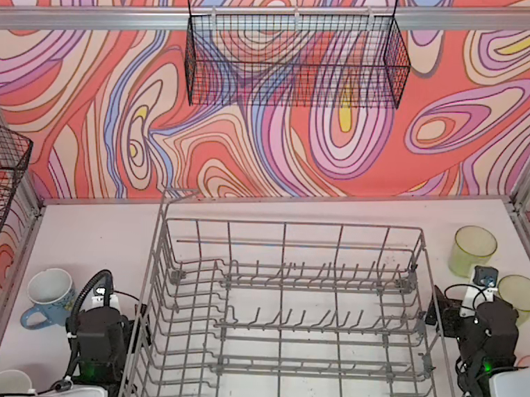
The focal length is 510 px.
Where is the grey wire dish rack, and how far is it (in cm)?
(257, 352), 95.5 cm
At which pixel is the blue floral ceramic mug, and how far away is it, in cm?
(50, 291), 96.9 cm
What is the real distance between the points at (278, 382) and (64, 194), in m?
0.733
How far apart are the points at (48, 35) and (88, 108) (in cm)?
16.5
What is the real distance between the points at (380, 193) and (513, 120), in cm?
33.4
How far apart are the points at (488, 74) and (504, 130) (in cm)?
15.6
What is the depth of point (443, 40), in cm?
99.9
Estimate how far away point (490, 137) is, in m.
1.165
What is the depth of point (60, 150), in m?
1.161
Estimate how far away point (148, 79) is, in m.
1.046
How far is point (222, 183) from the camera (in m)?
1.251
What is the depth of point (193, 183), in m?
1.252
